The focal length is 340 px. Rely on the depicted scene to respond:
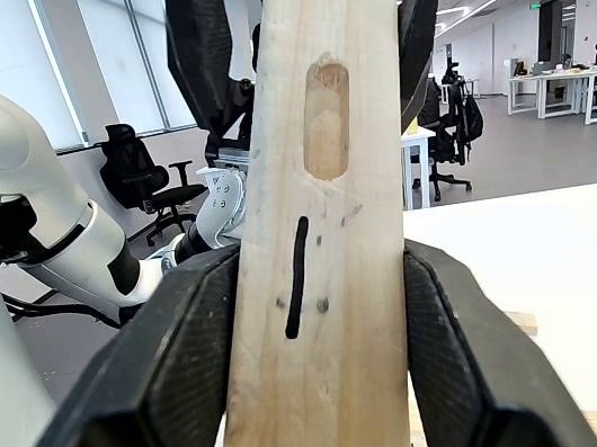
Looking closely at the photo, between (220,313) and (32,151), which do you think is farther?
(32,151)

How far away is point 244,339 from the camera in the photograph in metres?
0.077

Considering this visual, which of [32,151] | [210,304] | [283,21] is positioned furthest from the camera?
[32,151]

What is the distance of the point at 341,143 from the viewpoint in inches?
3.49

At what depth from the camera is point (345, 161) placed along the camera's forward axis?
87 mm

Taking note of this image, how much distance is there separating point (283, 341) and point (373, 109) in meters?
0.063

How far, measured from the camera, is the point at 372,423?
0.073 m

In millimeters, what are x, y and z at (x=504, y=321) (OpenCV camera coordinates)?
(36, 17, 59)

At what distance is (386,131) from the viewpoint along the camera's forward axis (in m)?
0.091

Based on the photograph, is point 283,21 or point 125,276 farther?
point 125,276

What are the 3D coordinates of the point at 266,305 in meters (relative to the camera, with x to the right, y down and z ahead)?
(-0.007, 0.019, 0.078)

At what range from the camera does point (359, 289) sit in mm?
79

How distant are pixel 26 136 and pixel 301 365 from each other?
28.1 centimetres

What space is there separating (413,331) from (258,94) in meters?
0.072

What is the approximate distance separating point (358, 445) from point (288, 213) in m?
0.054

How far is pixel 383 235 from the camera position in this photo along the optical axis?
84mm

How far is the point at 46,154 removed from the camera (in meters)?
0.270

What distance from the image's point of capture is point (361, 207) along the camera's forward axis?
0.277ft

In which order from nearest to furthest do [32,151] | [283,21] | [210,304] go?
[210,304]
[283,21]
[32,151]

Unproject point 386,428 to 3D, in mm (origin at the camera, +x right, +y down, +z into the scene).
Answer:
(19, 45, 73)

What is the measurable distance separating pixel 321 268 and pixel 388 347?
0.076ft

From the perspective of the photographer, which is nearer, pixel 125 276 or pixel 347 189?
pixel 347 189

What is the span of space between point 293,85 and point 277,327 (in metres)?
0.063
